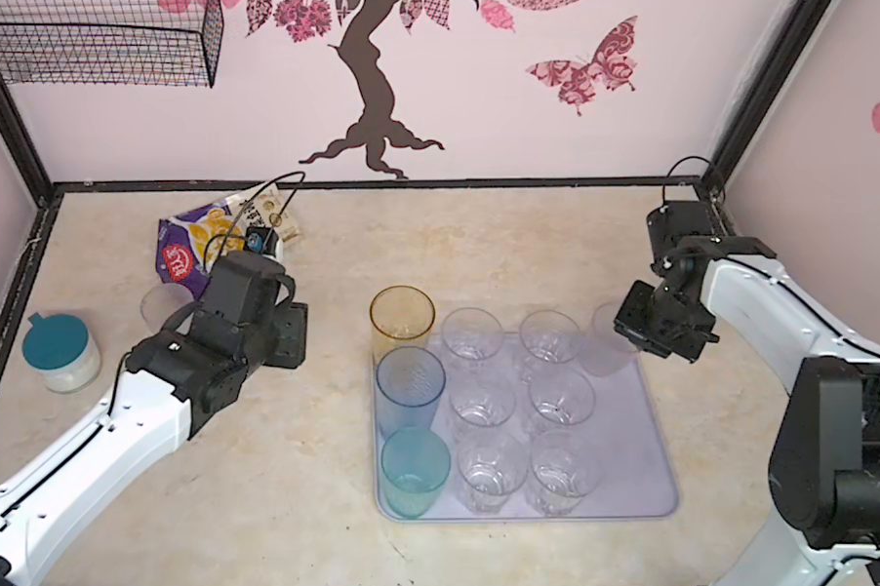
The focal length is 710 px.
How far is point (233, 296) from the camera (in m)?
0.62
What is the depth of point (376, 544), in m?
0.86
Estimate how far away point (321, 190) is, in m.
1.23
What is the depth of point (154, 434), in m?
0.53
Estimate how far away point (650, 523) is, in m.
0.87
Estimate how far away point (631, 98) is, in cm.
117.0
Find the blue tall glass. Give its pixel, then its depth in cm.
(403, 399), 81.7 cm
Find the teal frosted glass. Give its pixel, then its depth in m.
(415, 463), 0.897 m
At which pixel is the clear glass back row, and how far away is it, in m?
(554, 406), 0.956 m
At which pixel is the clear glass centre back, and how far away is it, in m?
(565, 475), 0.893 m
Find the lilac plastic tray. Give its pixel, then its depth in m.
(515, 425), 0.949 m
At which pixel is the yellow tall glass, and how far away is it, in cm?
(405, 317), 90.5 cm
